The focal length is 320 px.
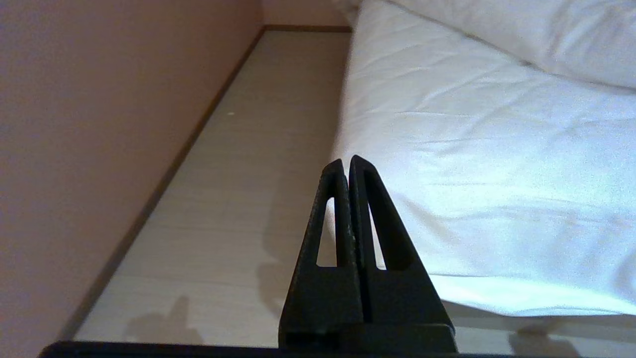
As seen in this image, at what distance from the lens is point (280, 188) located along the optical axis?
1.243m

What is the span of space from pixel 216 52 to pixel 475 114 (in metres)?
1.430

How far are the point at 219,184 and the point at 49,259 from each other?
0.574m

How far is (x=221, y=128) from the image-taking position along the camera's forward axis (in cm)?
152.1

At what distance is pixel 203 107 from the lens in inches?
60.27

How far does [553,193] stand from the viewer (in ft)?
1.592

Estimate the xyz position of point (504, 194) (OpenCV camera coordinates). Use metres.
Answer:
(0.286, 0.016, 0.497)

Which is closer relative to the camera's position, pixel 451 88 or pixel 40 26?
pixel 451 88

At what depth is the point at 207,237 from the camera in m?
1.088

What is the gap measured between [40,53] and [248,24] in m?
1.516

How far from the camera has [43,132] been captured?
2.468 feet

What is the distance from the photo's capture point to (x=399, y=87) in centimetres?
65.7

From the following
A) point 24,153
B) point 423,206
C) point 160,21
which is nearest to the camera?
point 423,206

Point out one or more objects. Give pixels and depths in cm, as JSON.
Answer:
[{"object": "floor strip", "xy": [258, 163], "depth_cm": 134.5}]

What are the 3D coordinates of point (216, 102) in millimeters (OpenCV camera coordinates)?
(-521, -417, 1668)

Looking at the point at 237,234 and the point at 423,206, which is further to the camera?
the point at 237,234

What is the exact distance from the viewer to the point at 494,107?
60.2 centimetres

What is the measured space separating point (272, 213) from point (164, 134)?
51.8 cm
